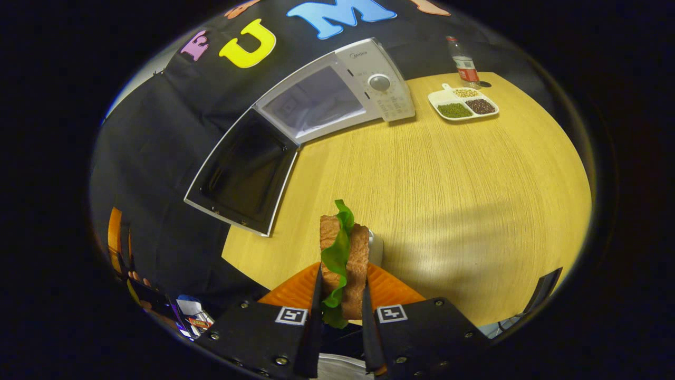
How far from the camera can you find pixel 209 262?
771 millimetres

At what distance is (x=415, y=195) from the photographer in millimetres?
259

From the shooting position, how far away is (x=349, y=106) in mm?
428

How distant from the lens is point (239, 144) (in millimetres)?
387

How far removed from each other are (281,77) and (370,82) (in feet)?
2.024

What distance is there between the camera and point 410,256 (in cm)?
21.2

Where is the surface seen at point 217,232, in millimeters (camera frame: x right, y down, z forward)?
(-822, 299, 894)

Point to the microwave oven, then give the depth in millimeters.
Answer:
(337,92), 382 millimeters

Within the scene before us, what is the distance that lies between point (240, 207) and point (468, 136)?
21.50 inches

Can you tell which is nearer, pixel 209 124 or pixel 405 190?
pixel 405 190

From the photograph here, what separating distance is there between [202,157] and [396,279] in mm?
1445

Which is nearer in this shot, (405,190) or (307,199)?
(405,190)

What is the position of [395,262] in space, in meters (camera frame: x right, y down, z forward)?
(0.082, 0.114, 0.220)

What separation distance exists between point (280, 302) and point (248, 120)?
0.516 m

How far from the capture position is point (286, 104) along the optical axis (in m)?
0.428

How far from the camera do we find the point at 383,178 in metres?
0.314

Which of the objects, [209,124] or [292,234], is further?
[209,124]

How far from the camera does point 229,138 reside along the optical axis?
0.358 m

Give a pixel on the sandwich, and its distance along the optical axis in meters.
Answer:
(343, 258), 0.110 meters

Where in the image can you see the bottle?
[464, 63]

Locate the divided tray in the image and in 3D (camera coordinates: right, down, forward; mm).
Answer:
(464,104), at (303, -244, 270)

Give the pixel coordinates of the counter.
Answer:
(448, 174)
